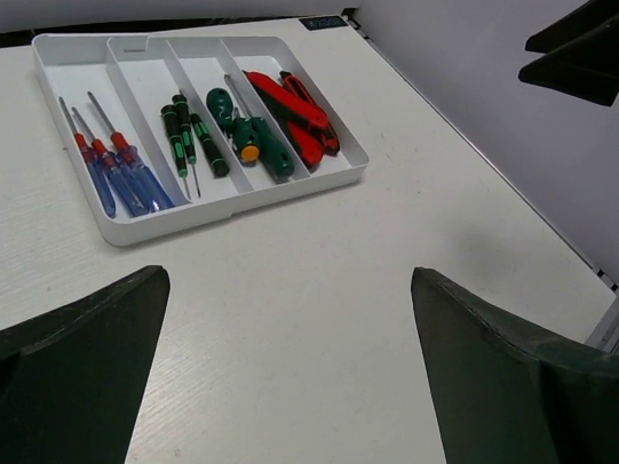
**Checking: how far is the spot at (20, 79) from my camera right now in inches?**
19.8 inches

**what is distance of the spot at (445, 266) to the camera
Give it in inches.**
23.2 inches

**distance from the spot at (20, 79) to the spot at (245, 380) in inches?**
16.6 inches

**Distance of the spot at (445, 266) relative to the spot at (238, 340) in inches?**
11.7 inches

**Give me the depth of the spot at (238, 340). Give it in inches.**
17.0 inches

